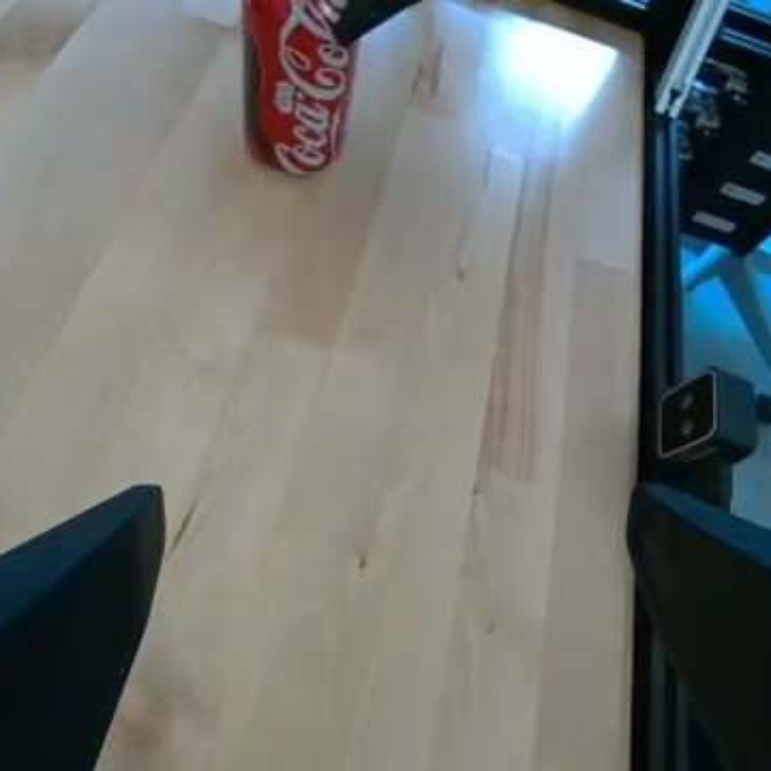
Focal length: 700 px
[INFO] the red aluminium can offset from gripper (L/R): 2.7 centimetres left
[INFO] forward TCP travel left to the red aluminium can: 33.7 centimetres
